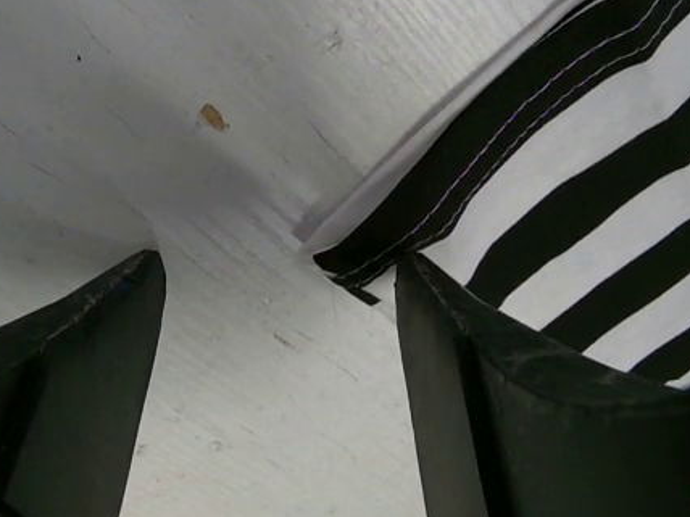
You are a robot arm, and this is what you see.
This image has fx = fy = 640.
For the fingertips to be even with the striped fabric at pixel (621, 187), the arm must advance 0.022 meters.
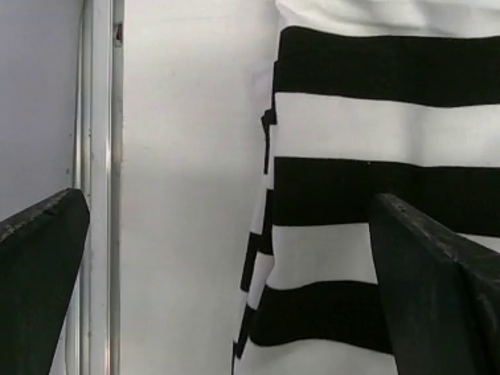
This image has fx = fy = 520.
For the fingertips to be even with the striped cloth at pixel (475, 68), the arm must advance 0.028 meters.
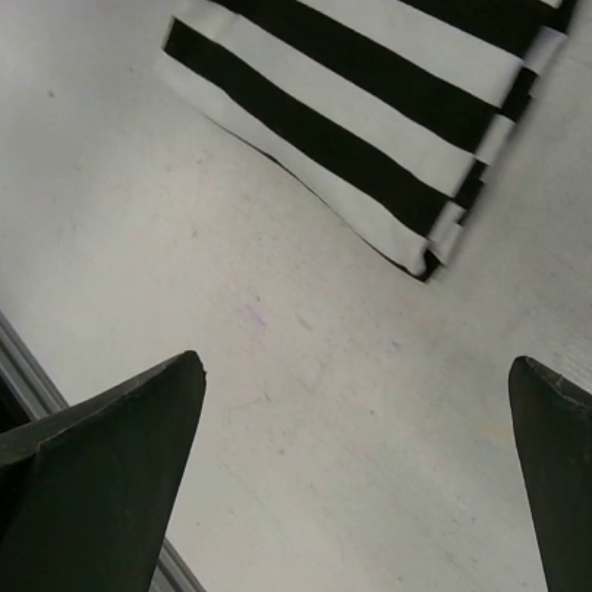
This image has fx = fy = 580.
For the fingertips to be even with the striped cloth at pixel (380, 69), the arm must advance 0.179 meters.
